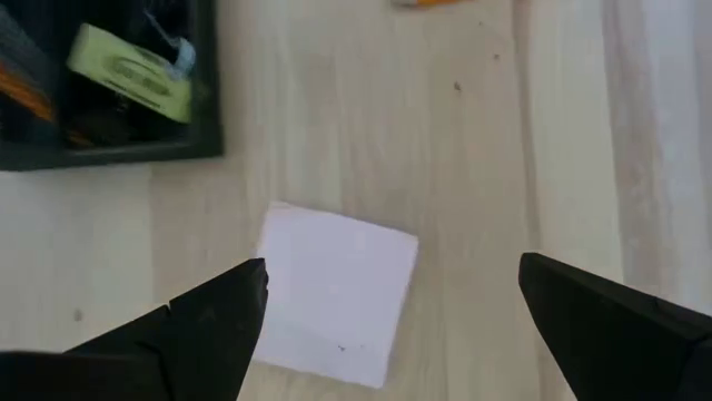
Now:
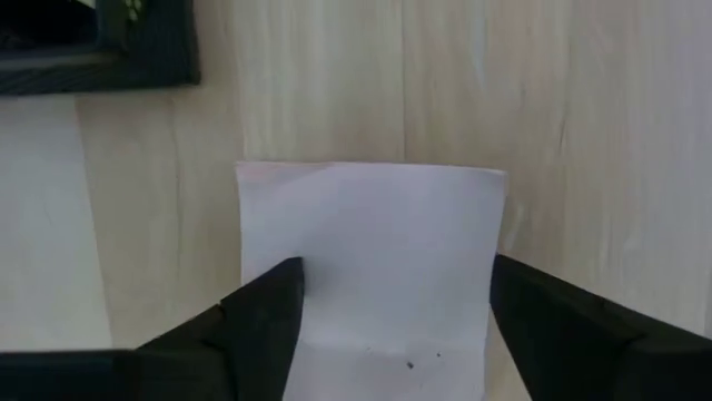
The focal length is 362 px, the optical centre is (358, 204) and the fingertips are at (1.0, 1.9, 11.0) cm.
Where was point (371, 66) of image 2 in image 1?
[321, 150]
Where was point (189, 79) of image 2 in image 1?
[219, 153]
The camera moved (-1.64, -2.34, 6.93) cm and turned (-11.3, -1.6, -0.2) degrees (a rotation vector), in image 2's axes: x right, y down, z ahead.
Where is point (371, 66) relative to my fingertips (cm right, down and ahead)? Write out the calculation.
In image 1: (321, 150)
Lens distortion: small
Without the rotation = (321, 150) rotated by (11.3, 1.6, 0.2) degrees = (330, 74)
Parallax in x = 330 - 371 = -41 px
Pixels from centre = 330 - 358 = -28 px
Depth = (focal length * move right - pixels from centre * move ahead) / parallax = (362 * (-1.64) - (-28) * 6.93) / (-41) = (-593.68 - (-194.04)) / (-41) = -399.64 / (-41) = 9.7 cm
Right of the camera = (x - centre x) * depth / focal length = (371 - 358) * 9.7 / 362 = 0.3 cm
Down from the camera = (y - centre y) * depth / focal length = (66 - 204) * 9.7 / 362 = -3.7 cm
From the fingertips = (right, down, depth) - fingertips = (0.3, -3.7, 9.7) - (1.0, 1.9, 11.0) = (-0.7, -5.6, -1.3) cm
Between the fingers? no
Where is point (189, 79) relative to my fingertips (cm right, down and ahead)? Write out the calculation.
In image 1: (219, 153)
Lens distortion: small
Without the rotation = (219, 153) rotated by (11.3, 1.6, 0.2) degrees = (224, 78)
Parallax in x = 224 - 189 = 35 px
Pixels from centre = 224 - 358 = -134 px
Depth = (focal length * move right - pixels from centre * move ahead) / parallax = (362 * (-1.64) - (-134) * 6.93) / 35 = (-593.68 - (-928.62)) / 35 = 334.94 / 35 = 9.6 cm
Right of the camera = (x - centre x) * depth / focal length = (189 - 358) * 9.6 / 362 = -4.5 cm
Down from the camera = (y - centre y) * depth / focal length = (79 - 204) * 9.6 / 362 = -3.3 cm
From the fingertips = (right, down, depth) - fingertips = (-4.5, -3.3, 9.6) - (1.0, 1.9, 11.0) = (-5.5, -5.2, -1.4) cm
Between the fingers? no
